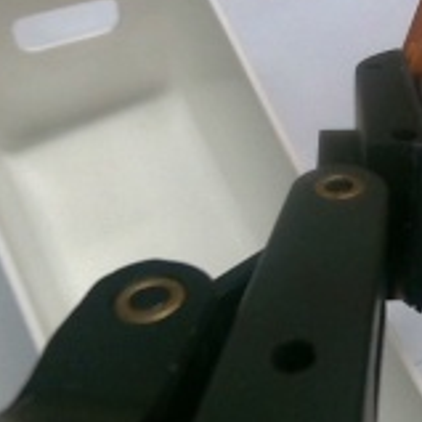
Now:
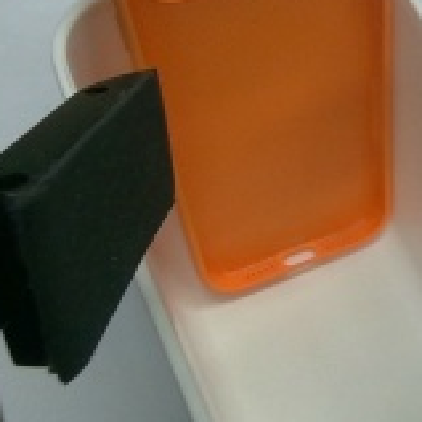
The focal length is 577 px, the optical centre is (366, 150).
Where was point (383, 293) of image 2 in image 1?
[215, 231]
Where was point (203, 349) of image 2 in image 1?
[59, 274]
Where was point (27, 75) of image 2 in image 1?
out of view
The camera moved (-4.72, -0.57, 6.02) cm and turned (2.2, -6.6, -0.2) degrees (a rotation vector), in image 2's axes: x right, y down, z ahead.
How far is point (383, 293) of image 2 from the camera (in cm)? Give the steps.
In image 1: (215, 231)
Lens distortion: small
Corrected for the turn = (215, 231) rotated by (-2.2, 6.6, 0.2) degrees = (283, 251)
Parallax in x = 283 - 383 = -100 px
Pixels from centre = 283 - 366 = -83 px
Depth = (focal length * move right - pixels from centre * move ahead) / parallax = (577 * (-4.72) - (-83) * 6.02) / (-100) = (-2723.44 - (-499.66)) / (-100) = -2223.78 / (-100) = 22.2 cm
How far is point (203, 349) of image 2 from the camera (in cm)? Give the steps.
In image 1: (59, 274)
Lens distortion: small
Corrected for the turn = (59, 274) rotated by (-2.2, 6.6, 0.2) degrees = (137, 289)
Parallax in x = 137 - 203 = -66 px
Pixels from centre = 137 - 366 = -229 px
Depth = (focal length * move right - pixels from centre * move ahead) / parallax = (577 * (-4.72) - (-229) * 6.02) / (-66) = (-2723.44 - (-1378.58)) / (-66) = -1344.86 / (-66) = 20.4 cm
